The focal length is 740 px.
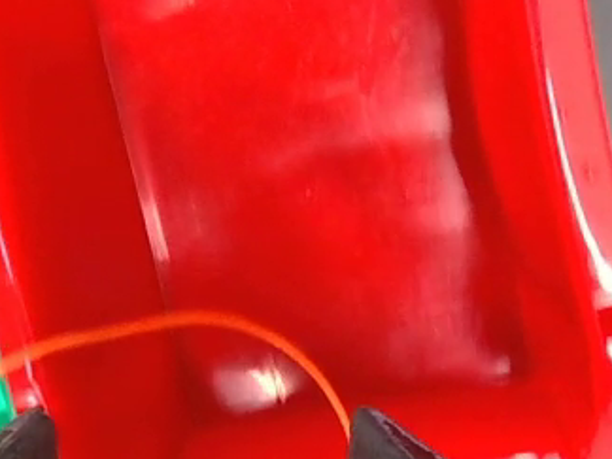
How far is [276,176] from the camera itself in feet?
0.690

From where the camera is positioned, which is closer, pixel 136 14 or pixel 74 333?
pixel 74 333

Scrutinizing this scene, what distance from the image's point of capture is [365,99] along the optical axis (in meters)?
0.206

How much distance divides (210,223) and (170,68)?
0.146 ft

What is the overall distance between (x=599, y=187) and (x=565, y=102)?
1.6 cm

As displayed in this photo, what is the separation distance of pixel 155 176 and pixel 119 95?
2.5 centimetres

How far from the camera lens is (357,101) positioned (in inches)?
8.11

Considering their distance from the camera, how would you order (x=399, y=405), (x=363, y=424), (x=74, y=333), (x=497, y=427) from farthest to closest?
(x=399, y=405), (x=497, y=427), (x=74, y=333), (x=363, y=424)

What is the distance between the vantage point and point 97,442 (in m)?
0.157

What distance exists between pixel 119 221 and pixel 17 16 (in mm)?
57

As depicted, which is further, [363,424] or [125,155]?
[125,155]

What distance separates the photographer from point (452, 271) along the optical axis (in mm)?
206

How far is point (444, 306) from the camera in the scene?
0.207 metres

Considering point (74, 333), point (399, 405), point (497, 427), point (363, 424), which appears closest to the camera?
point (363, 424)

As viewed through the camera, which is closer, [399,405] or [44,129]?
[44,129]

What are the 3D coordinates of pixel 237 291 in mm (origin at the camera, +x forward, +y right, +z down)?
(214, -20, 18)

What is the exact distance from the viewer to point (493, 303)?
0.204 meters

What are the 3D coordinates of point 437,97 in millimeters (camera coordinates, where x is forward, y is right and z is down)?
(203, 33, -34)

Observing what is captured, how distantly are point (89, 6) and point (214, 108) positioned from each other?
0.046m

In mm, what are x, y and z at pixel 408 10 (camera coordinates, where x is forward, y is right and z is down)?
(203, 26, -56)

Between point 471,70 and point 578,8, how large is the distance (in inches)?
2.35

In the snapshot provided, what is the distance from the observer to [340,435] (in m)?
0.191

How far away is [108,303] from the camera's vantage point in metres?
0.180
